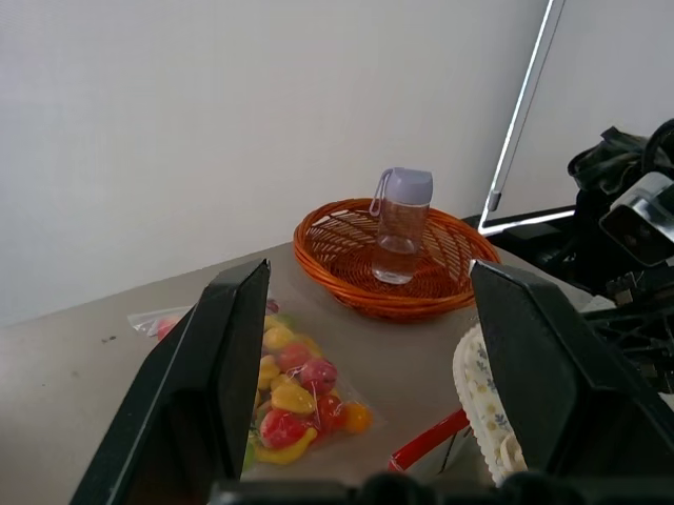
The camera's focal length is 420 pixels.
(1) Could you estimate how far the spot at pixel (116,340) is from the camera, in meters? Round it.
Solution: Roughly 0.45 m.
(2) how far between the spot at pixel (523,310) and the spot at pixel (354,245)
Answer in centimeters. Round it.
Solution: That's roughly 52 cm.
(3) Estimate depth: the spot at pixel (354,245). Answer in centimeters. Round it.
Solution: I'd estimate 60 cm.
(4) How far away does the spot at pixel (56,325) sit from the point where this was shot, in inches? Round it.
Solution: It's 18 in away.
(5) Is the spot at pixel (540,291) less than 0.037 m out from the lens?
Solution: no
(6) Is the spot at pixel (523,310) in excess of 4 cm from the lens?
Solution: yes
